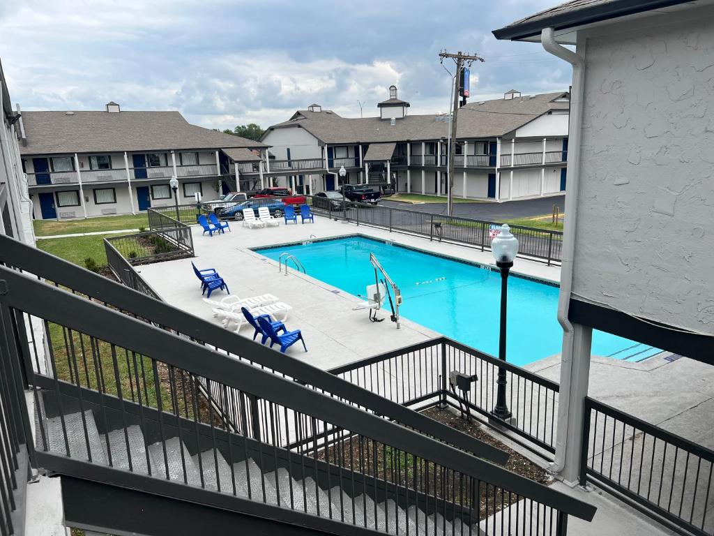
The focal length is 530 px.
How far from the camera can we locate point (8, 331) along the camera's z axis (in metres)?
2.62

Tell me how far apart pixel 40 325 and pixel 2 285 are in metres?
7.75

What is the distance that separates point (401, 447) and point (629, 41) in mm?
4965

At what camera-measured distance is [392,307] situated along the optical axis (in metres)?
14.5

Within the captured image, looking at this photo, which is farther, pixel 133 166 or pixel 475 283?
pixel 133 166

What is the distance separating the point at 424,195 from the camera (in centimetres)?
5041

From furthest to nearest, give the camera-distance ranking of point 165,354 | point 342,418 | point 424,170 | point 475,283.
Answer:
point 424,170 → point 475,283 → point 342,418 → point 165,354

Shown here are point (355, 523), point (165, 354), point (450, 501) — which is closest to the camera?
point (165, 354)

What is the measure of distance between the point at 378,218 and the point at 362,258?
8120mm

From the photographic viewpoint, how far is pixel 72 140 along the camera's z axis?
40.7 meters

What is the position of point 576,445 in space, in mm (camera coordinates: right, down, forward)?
(3099, 2508, 7457)

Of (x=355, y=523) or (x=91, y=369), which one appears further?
(x=91, y=369)

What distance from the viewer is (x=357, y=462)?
26.9 feet

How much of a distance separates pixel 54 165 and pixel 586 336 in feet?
141

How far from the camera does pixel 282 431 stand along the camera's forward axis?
354 inches

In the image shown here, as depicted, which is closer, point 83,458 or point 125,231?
point 83,458

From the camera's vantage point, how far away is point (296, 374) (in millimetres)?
4328

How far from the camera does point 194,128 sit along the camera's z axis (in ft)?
155

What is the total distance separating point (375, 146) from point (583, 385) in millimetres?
46832

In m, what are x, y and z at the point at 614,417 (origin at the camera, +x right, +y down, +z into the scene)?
(3.34, 1.94, 6.83)

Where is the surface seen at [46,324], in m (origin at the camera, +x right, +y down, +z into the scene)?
(-1.64, 0.30, 2.79)

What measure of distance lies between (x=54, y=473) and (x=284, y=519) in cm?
158

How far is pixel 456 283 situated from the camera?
20.0 m
